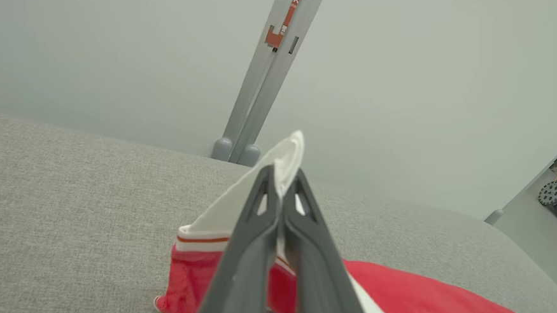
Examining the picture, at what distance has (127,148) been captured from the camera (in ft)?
1.178

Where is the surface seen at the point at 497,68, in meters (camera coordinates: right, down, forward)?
(0.525, -0.212, 0.749)

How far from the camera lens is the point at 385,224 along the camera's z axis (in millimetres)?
442

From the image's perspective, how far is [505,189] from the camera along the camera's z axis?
105.0 centimetres

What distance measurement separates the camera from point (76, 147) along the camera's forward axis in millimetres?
319

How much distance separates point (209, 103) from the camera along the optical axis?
651 mm

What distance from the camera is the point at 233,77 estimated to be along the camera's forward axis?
62.8 centimetres

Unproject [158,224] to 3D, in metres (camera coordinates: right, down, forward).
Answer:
(-0.107, 0.061, 0.273)

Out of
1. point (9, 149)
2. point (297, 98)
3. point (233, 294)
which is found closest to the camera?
point (233, 294)

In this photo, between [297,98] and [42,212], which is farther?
[297,98]

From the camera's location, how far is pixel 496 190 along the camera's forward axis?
3.411 feet

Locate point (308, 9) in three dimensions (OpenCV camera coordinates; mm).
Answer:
(56, -276, 583)

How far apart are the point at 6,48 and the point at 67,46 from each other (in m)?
0.102

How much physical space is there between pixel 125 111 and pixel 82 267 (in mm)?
474

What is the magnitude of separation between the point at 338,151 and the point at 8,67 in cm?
70.9

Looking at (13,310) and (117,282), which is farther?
(117,282)

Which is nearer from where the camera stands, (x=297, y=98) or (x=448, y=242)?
(x=448, y=242)

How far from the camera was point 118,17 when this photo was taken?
1.711ft

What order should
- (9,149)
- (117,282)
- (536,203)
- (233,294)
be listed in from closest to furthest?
(233,294)
(117,282)
(9,149)
(536,203)

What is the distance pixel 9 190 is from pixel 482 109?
0.958 meters

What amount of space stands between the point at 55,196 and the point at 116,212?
0.051m

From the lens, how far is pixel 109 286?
0.212 metres

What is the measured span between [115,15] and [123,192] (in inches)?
15.11
